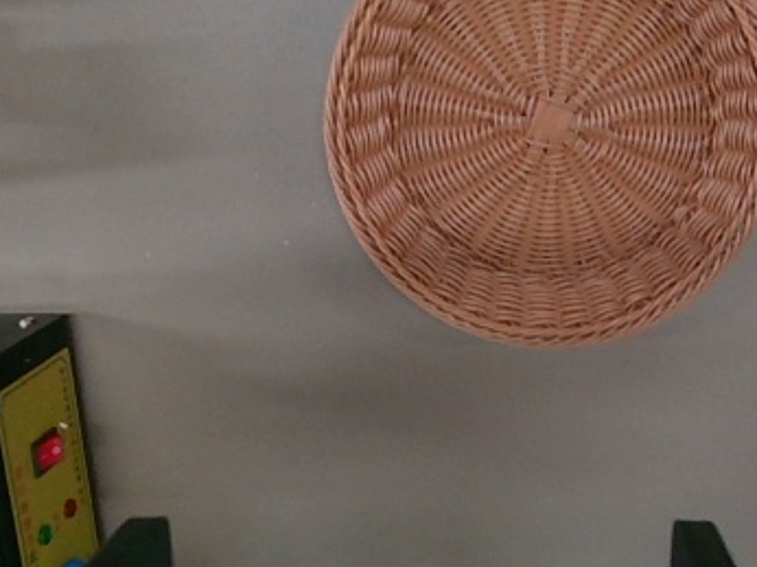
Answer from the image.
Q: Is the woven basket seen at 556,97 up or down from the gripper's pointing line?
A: Up
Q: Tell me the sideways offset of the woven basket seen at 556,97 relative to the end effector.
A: Right by 59 millimeters
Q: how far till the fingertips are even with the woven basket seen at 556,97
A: 436 millimeters
